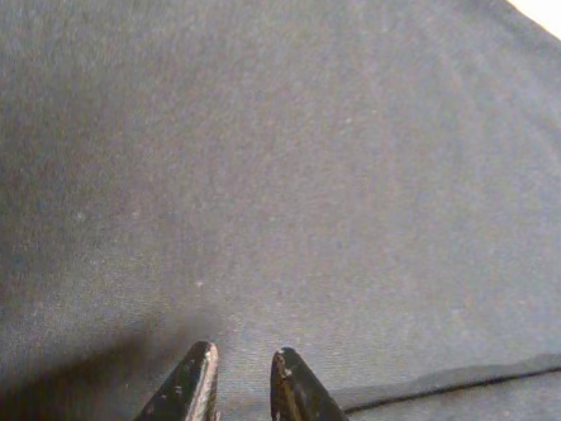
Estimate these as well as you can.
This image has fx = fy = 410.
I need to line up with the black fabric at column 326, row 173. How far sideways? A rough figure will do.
right: 1 in
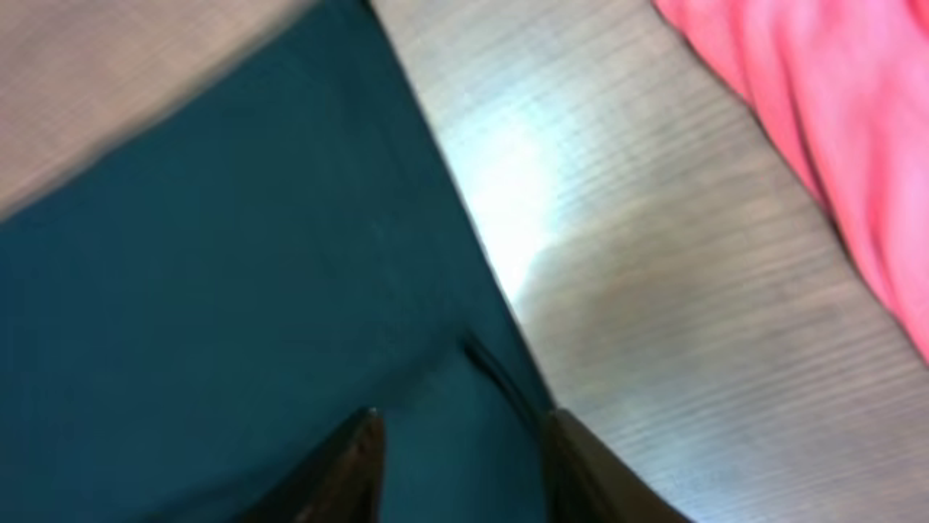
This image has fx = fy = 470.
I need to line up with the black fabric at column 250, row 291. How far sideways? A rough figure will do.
left: 4 in
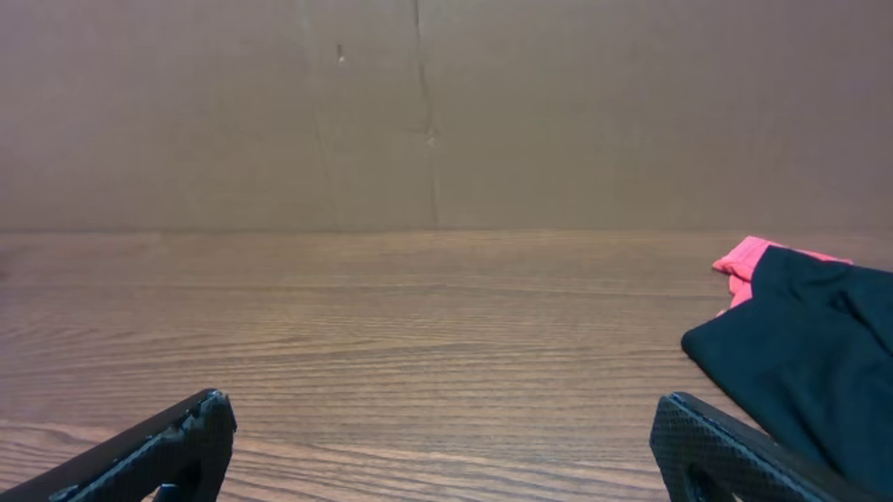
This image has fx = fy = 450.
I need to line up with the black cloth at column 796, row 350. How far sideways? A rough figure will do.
right: 11 in
